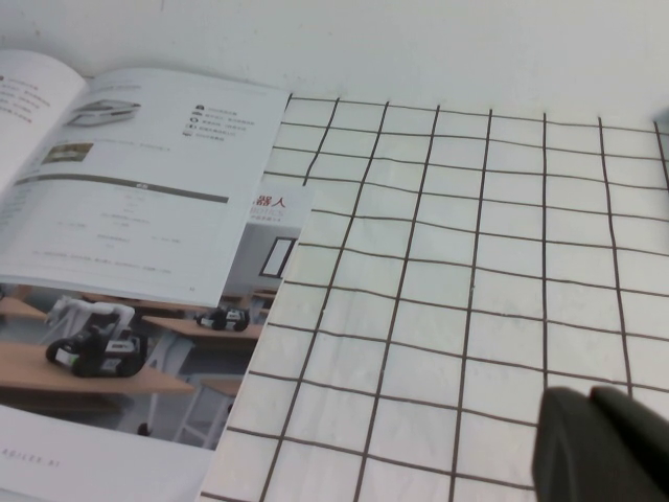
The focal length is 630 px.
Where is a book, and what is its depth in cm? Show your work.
Position in the image: (137, 178)
Edge pixels: (24, 168), (254, 197)
Span in pixels = sqrt((254 - 24)**2 + (197 - 168)**2) = 232 px
Actual span ~ 19.6 cm
Distance from the camera = focal length * actual span / span in pixels = 630 * 19.6 / 232 = 53.2 cm
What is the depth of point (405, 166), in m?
0.534
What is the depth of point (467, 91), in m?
0.586
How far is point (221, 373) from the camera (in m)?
0.385
